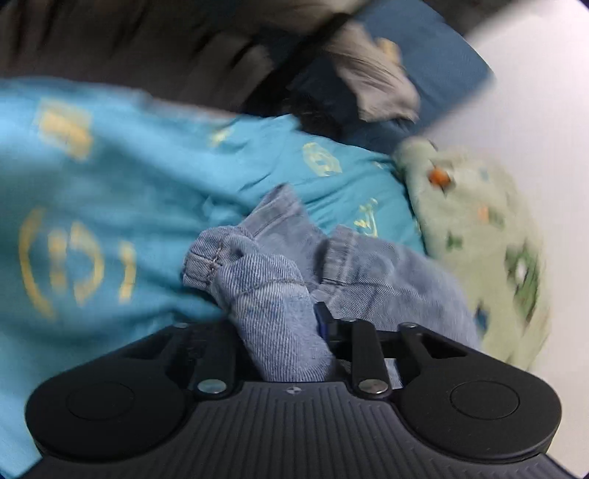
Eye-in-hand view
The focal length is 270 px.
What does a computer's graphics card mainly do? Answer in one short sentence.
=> It processes and renders images for display on a screen.
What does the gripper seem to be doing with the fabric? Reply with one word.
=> Grasping
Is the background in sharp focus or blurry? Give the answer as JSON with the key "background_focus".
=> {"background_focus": "blurry"}
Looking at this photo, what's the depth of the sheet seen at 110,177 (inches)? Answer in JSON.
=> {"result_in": 6.0}
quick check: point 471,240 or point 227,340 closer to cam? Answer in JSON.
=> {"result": "point 227,340"}
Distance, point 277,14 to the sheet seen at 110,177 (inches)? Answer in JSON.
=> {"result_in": 37.8}
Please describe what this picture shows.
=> A black gripper holds a piece of bluish-grey denim-like fabric above a blue cloth with yellow markings, with a pale green patterned cloth and other fabric in the background.
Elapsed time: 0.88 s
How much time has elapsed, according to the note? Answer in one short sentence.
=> The elapsed time is 0.88 s.
